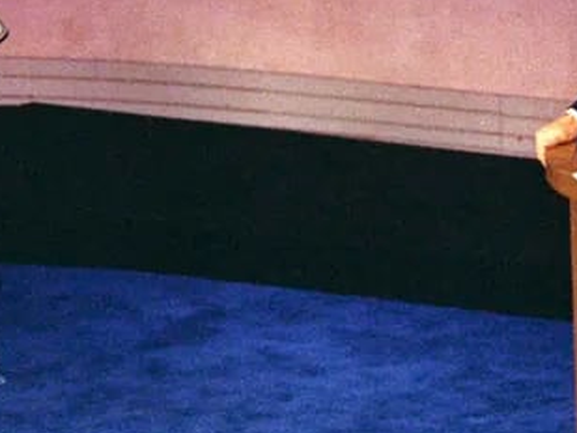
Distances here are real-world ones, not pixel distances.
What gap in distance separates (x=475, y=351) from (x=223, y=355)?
0.74 m

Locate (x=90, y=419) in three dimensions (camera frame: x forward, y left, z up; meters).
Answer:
(12.93, 0.53, -0.55)

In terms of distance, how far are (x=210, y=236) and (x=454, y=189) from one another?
2.78 ft

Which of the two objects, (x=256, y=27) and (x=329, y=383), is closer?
(x=329, y=383)

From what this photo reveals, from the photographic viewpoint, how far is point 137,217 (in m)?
16.5

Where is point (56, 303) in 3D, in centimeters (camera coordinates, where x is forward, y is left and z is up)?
(1518, 73, -27)

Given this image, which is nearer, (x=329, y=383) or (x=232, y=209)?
(x=329, y=383)

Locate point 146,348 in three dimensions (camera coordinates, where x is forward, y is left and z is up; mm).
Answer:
(14210, 421, -390)

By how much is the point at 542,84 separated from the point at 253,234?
1.23 meters

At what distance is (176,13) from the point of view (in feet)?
54.9

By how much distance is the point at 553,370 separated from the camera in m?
13.6

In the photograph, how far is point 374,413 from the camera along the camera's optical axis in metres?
13.0

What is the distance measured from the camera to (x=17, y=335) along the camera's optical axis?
14.5 m

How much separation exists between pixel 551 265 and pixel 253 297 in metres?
0.96

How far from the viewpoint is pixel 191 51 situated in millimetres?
16742

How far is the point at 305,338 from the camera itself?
566 inches

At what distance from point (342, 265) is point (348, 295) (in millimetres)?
303

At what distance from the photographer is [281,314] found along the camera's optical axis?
48.9 ft

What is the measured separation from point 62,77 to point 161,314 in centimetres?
232

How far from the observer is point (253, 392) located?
13361 mm
